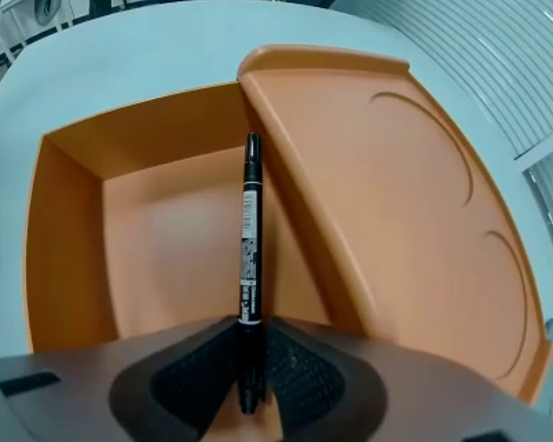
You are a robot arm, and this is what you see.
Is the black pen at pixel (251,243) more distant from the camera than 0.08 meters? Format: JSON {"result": true}
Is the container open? Yes, it's open.
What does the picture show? A gripper holds a black marker over an orange container with its lid partly off, on a pale surface.
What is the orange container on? A pale, light-blue surface.
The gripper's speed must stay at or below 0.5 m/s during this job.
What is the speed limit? The speed limit is 0.5 m/s.
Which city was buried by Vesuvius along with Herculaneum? Pompeii was buried along with Herculaneum in AD 79.
